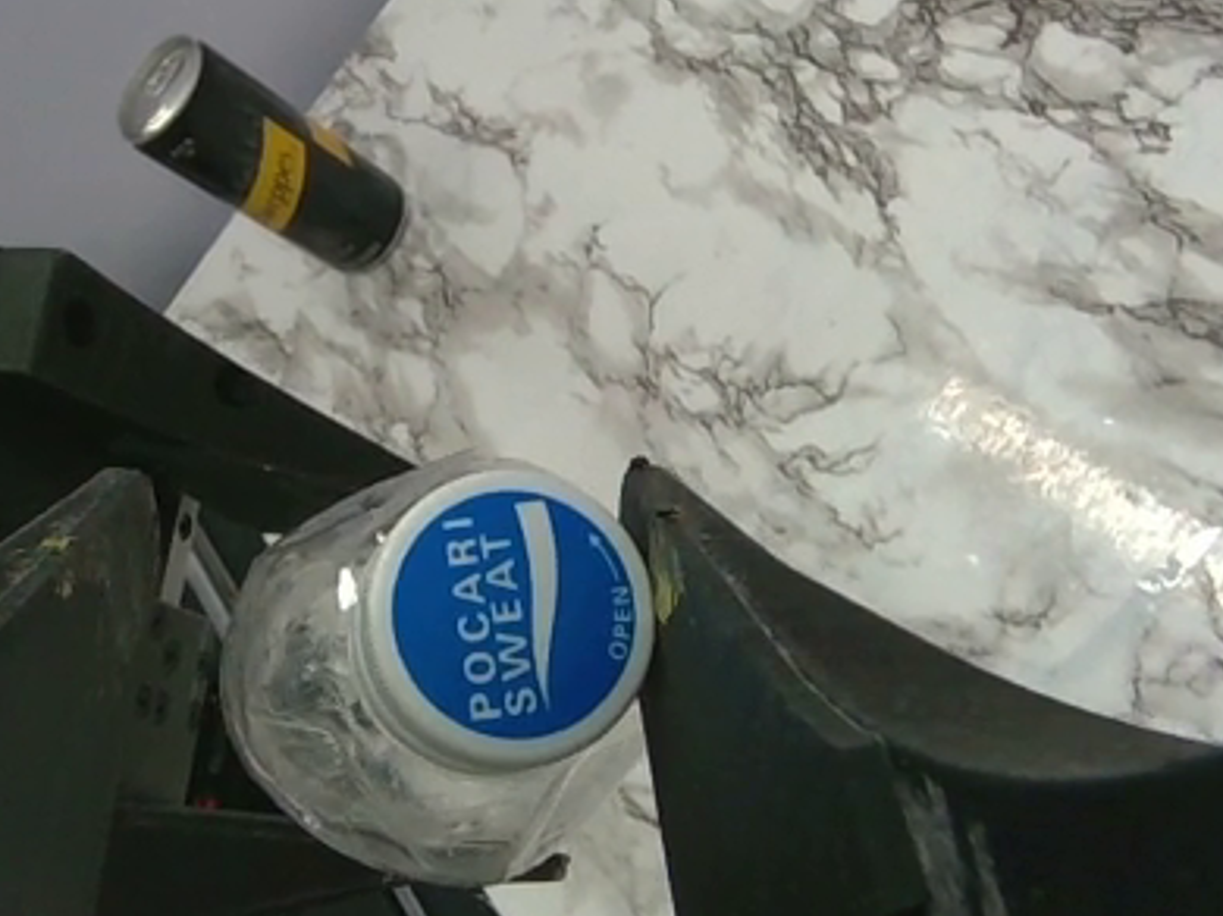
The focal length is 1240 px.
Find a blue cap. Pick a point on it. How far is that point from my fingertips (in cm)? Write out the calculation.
Where the fingertips would meet: pixel (381, 499), depth ~ 14.9 cm
Blue cap: pixel (503, 635), depth ~ 12.2 cm
Forward = object depth - fingertip depth = 12.2 - 14.9 = -2.7 cm
Right of the fingertips ~ 1.3 cm
Down from the fingertips ~ 1.0 cm
Distance = sqrt(forward**2 + right**2 + down**2) = sqrt((-2.7)**2 + 1.3**2 + 1.0**2) = 3.2 cm
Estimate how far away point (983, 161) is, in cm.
43.5
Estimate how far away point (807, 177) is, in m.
0.482
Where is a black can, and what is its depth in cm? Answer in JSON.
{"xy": [195, 111], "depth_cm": 53.2}
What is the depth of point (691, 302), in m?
0.497
